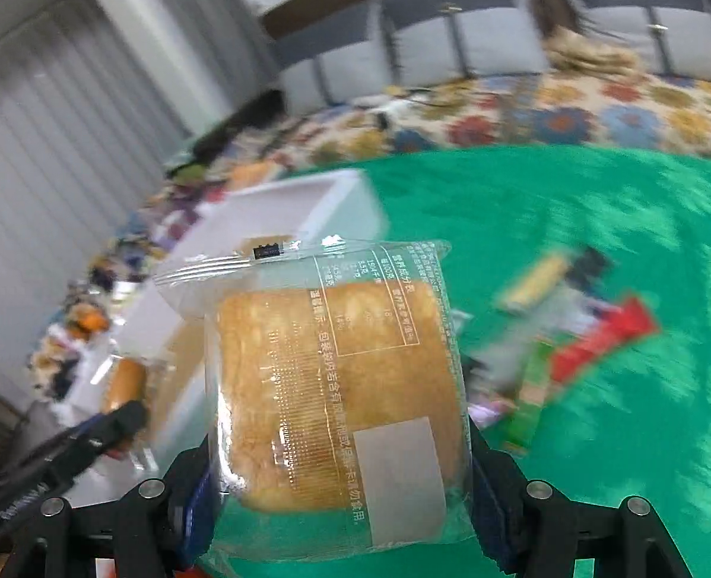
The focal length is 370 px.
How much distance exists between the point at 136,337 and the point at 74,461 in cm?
44.1

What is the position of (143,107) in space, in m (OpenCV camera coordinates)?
(-1.786, -1.608, 2.502)

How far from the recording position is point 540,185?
1.452 feet

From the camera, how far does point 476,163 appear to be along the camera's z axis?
1.778 feet

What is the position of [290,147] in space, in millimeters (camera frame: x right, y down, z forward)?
(-238, -535, 1290)

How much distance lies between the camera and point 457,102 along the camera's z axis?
957 mm

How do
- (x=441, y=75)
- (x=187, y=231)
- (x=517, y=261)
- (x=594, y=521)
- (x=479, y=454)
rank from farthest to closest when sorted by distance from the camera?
(x=441, y=75) > (x=187, y=231) > (x=517, y=261) > (x=479, y=454) > (x=594, y=521)

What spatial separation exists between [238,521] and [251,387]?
0.122 ft

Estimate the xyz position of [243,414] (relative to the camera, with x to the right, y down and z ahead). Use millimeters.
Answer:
(-28, 31, 86)

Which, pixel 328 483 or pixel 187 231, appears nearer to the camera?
pixel 328 483

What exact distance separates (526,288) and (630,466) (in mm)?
187

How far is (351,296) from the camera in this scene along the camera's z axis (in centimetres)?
10.0

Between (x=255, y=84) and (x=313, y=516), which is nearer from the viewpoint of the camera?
(x=313, y=516)

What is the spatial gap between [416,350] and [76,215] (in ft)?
10.336

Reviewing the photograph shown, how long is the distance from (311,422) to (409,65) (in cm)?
138.0

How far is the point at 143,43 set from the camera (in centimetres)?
137.4

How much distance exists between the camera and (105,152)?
234.1cm

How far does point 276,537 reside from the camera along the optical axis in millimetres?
79

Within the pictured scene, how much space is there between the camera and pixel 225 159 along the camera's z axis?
150.9cm

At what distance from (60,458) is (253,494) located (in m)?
0.141

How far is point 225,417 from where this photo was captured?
8.6 centimetres

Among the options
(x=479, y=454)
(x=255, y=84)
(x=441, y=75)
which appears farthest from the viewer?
(x=255, y=84)

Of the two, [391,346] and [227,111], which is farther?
[227,111]
